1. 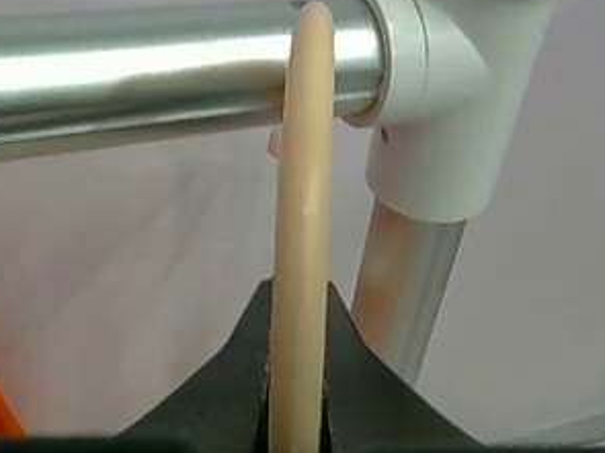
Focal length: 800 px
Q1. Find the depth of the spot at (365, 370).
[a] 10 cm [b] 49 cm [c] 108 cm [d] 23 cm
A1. [a] 10 cm

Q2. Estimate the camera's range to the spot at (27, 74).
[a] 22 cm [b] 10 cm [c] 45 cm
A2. [b] 10 cm

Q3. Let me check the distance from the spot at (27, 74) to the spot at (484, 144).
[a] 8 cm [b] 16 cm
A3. [a] 8 cm

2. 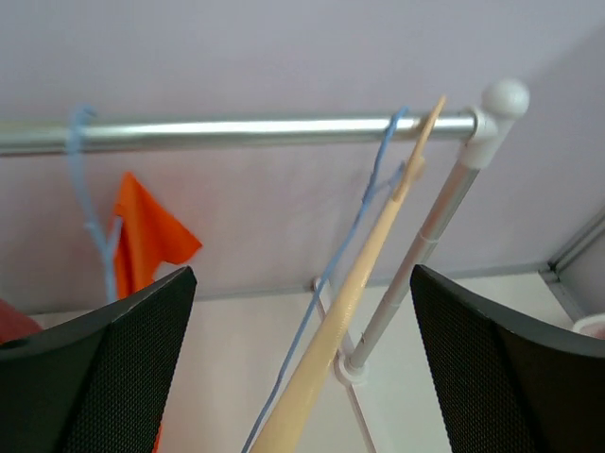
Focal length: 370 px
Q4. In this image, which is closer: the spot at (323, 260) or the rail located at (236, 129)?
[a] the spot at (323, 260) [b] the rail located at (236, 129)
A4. [b] the rail located at (236, 129)

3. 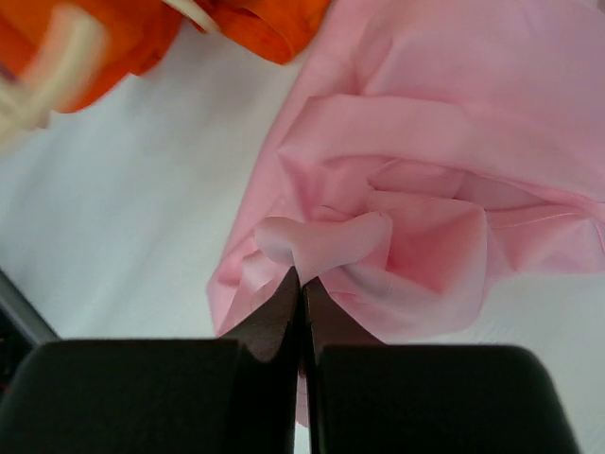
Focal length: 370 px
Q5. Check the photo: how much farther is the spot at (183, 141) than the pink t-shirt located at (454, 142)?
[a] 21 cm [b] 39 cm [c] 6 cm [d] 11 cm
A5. [d] 11 cm

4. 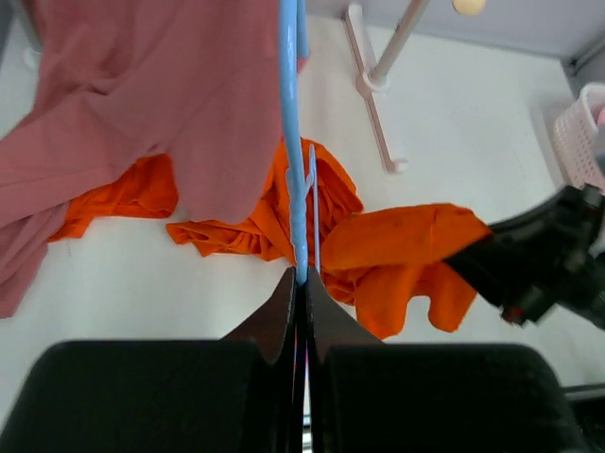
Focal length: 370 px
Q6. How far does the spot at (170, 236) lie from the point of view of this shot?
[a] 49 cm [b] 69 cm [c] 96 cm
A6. [a] 49 cm

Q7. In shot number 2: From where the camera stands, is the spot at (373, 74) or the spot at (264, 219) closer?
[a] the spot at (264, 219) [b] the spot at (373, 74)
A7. [b] the spot at (373, 74)

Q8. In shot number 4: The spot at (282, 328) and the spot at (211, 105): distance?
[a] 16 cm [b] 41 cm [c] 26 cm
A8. [c] 26 cm

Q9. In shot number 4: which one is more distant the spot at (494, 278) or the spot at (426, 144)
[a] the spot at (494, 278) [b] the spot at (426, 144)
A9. [b] the spot at (426, 144)

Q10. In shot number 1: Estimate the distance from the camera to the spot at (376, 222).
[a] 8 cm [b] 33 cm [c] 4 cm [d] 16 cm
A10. [d] 16 cm

